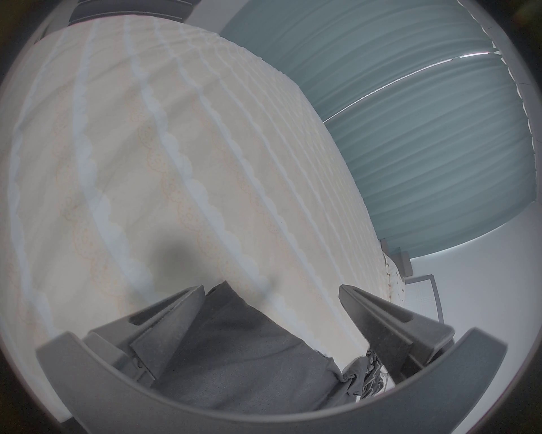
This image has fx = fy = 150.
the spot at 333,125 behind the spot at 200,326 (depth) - 978 mm
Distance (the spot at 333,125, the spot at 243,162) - 1271 mm
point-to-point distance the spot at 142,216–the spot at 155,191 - 22 mm
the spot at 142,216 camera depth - 83 mm
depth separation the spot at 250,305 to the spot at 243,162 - 52 mm
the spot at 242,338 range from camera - 100 mm
